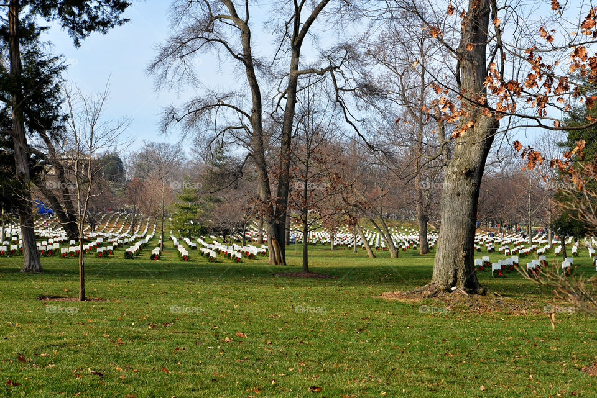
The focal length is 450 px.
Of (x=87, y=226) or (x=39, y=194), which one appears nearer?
(x=39, y=194)

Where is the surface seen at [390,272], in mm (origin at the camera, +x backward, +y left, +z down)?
(-16969, -3444, 2737)

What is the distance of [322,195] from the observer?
664 inches

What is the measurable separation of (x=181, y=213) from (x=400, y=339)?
102ft

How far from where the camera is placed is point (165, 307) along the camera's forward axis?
855 centimetres

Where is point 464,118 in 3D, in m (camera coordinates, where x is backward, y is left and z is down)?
(-9.77, -3.57, -1.74)

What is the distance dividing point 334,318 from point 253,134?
12.0 m

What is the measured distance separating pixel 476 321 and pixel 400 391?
420 cm

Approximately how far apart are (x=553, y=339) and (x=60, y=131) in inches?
571

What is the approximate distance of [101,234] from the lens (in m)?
33.0

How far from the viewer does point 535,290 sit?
479 inches

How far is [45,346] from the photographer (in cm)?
548

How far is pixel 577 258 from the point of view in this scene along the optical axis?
73.7ft

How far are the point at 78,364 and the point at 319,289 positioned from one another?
297 inches

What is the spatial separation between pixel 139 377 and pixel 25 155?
41.4ft

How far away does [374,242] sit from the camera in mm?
39438

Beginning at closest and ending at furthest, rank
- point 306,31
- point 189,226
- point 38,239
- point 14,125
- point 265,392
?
1. point 265,392
2. point 14,125
3. point 306,31
4. point 38,239
5. point 189,226

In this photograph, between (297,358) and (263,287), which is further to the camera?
(263,287)

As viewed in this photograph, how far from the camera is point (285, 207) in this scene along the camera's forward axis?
16156mm

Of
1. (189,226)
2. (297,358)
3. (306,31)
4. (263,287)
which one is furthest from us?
(189,226)

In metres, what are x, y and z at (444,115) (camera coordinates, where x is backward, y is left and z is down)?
(-6.17, -1.98, -1.14)

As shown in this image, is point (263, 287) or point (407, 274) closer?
point (263, 287)

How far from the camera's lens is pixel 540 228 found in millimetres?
59844
